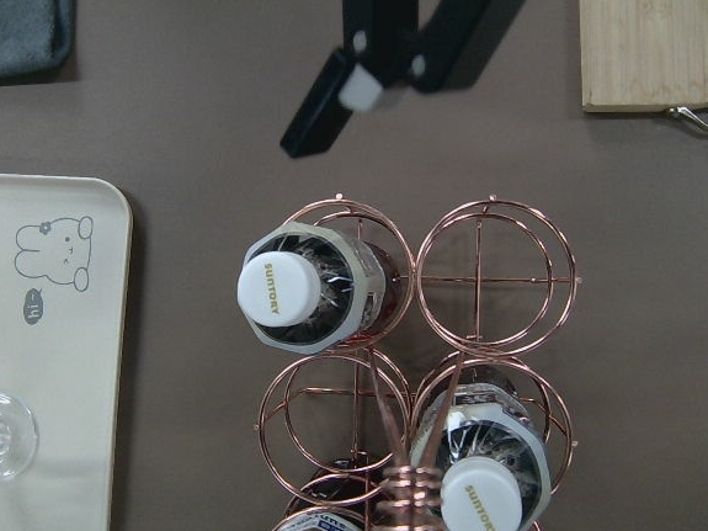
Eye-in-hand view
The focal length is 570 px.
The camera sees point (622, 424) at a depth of 42 cm.
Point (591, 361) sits 43 cm from the camera.
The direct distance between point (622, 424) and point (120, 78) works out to 47 cm.
